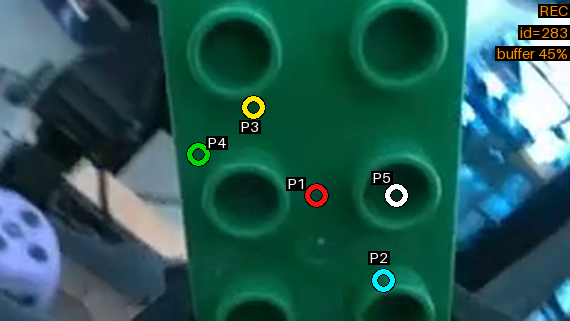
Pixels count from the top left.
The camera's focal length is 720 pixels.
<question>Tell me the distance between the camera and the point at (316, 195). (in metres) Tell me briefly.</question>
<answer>The point at (316, 195) sits 0.086 m from the camera.</answer>
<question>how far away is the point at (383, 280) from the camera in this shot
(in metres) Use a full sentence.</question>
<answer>From where the picture was taken, the point at (383, 280) is about 0.088 m away.</answer>
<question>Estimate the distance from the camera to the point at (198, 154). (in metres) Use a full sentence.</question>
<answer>Relative to the camera, the point at (198, 154) sits at a depth of 0.084 m.</answer>
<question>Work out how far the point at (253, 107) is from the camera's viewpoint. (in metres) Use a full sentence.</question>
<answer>The range from the camera to the point at (253, 107) is 0.082 m.</answer>
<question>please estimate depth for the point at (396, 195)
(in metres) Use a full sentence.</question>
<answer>In this image, the depth of the point at (396, 195) is roughly 0.086 m.</answer>
